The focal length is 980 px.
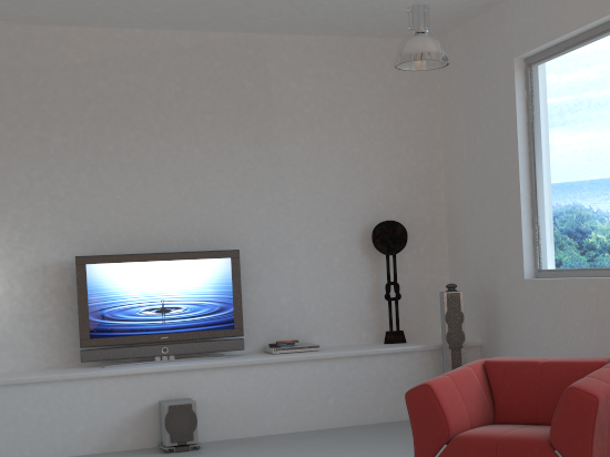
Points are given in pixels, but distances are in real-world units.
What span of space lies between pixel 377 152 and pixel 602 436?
15.1ft

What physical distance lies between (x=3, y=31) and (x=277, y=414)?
153 inches

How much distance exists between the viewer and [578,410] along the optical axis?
5015 mm

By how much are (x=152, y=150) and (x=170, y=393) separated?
83.5 inches

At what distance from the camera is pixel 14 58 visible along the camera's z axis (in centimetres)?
841

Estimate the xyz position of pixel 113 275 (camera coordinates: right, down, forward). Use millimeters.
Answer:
(-1576, 395, 8280)

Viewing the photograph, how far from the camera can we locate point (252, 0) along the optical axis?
7.91m

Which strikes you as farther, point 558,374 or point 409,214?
point 409,214

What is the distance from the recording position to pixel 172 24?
28.2 ft

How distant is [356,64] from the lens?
9.22 m

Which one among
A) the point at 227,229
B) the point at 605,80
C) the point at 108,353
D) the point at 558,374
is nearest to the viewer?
the point at 558,374

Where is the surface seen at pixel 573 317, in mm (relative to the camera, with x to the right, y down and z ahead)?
(2008, 665, 7200)

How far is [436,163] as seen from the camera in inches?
370

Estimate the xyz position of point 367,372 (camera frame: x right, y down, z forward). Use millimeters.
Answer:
(543, 1244, 8454)

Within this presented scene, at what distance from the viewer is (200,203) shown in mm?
8755

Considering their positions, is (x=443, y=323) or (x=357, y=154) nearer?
(x=443, y=323)

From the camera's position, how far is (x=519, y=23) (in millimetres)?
7898

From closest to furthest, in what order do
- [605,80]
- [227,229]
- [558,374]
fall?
[558,374] < [605,80] < [227,229]

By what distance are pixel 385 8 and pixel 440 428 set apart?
4.07 m

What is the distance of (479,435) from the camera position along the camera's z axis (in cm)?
537

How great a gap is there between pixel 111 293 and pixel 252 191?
155 cm

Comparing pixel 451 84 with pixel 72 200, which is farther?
pixel 451 84

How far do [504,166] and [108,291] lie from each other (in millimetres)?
3455
